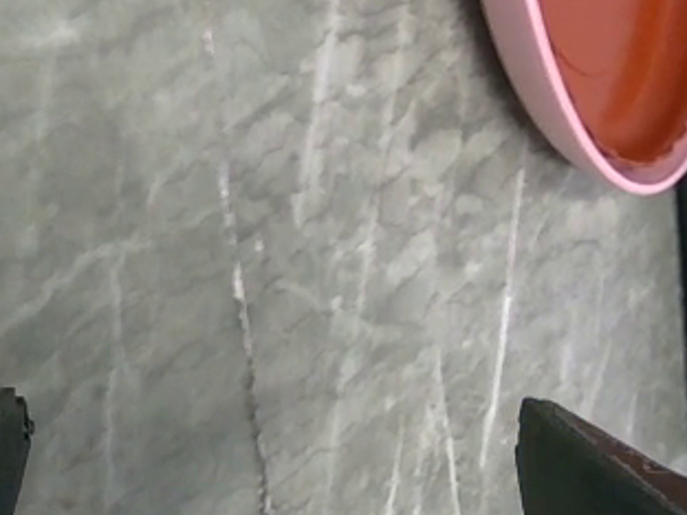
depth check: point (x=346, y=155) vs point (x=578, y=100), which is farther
point (x=578, y=100)
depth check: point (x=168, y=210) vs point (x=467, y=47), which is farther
point (x=467, y=47)
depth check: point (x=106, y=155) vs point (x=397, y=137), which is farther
point (x=397, y=137)
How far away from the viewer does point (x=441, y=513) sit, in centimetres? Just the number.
26.2
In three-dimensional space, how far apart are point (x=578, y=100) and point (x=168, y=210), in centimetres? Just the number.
18.4
